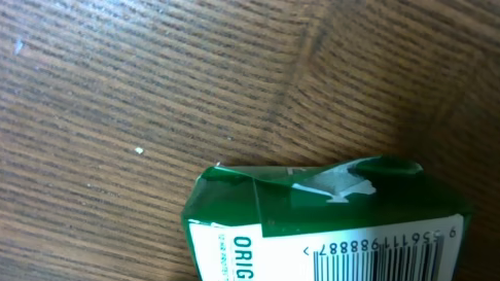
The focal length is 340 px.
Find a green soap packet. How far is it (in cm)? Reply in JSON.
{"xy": [324, 243], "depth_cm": 6.0}
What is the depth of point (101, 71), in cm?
7.4
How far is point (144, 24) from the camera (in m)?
0.07
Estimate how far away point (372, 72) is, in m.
0.08
